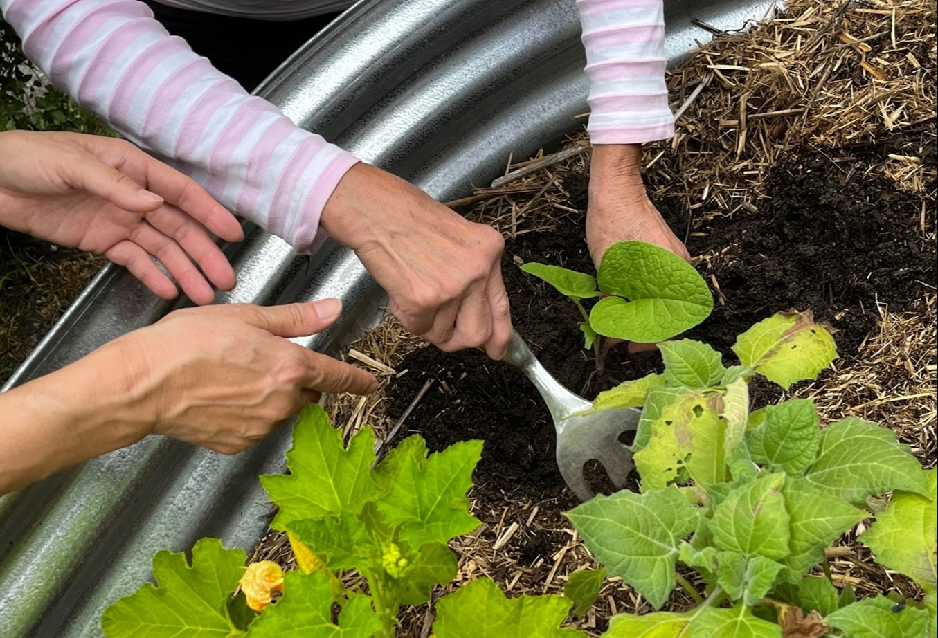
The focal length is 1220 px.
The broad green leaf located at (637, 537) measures 2.9 inches across.
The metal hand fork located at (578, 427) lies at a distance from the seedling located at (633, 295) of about 4.8 inches.
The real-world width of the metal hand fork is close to 2.8 inches.
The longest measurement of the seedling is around 6.2 inches.
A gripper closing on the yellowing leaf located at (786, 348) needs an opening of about 3.0 inches.
